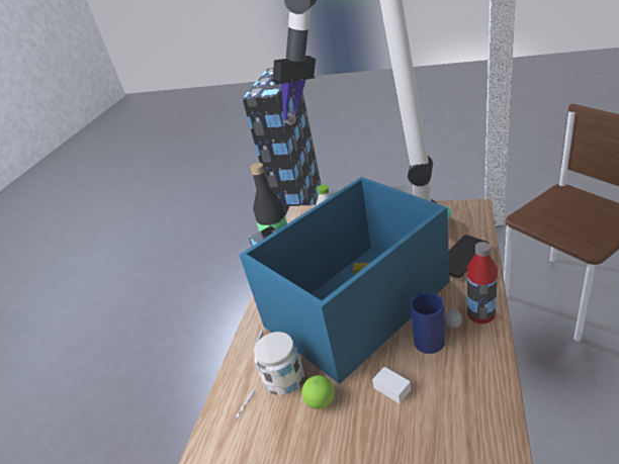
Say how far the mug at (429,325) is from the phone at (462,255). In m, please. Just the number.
0.34
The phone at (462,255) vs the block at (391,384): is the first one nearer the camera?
Nope.
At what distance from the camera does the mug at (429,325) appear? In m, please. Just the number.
0.97
